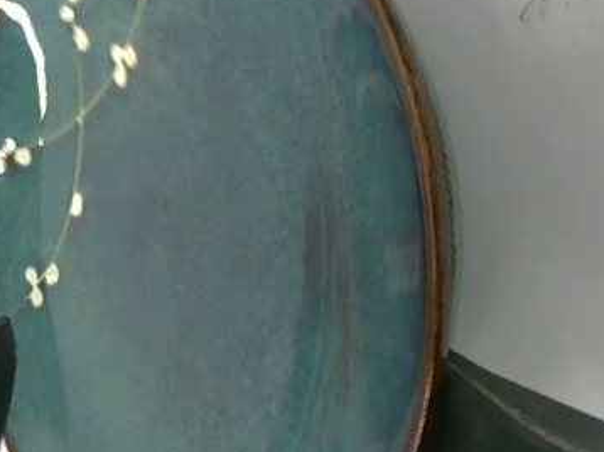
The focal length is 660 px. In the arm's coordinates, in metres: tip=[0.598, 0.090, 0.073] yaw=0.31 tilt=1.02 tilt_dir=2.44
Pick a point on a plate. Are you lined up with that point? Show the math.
Plate: pixel (201, 201)
Spot straight below the gripper: (269, 320)
Offset right in the picture ≈ -0.026 m
Offset up in the picture ≈ 0.031 m
Picture right, in the arm's axes = (cos(yaw), sin(yaw)) = (cos(0.31), sin(0.31)) = (0.952, 0.305)
Picture up, in the arm's axes = (-sin(yaw), cos(yaw)) = (-0.305, 0.952)
Move = offset right × picture right + offset up × picture up = -0.026 × (0.952, 0.305) + 0.031 × (-0.305, 0.952) = (-0.034, 0.022) m
New position = tip + move = (0.598, 0.090) + (-0.034, 0.022) = (0.564, 0.112) m
Length of the move = √((-0.034)² + 0.022²) = 0.040 m
Lined up (within 0.02 m)? 0.040 ≥ 0.02, so no
